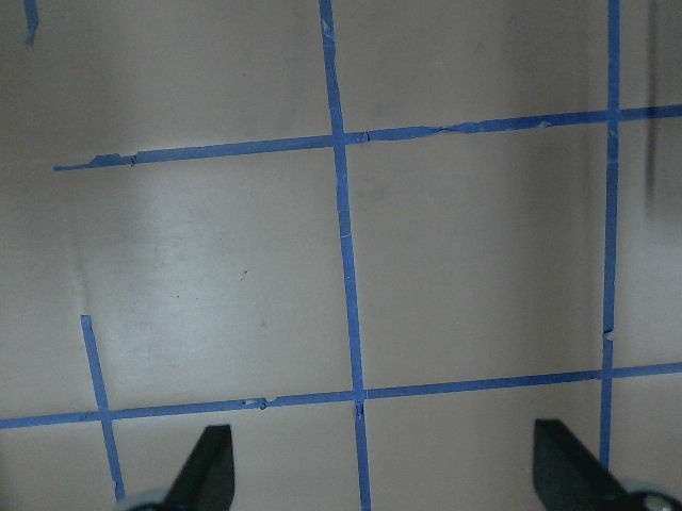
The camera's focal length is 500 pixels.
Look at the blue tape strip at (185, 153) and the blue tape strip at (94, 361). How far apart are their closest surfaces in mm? 133
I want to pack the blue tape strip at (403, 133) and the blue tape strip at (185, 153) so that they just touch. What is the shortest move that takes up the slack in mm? 13
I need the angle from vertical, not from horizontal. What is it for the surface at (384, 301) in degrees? 90
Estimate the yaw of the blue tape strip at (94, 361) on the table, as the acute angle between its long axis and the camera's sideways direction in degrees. 85
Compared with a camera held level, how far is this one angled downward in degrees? 79
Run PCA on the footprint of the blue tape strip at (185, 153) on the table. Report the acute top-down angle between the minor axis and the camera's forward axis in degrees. 5
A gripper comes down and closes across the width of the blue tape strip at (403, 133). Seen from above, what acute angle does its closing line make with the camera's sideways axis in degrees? 85
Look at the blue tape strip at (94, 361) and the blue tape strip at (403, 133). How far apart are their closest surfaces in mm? 285
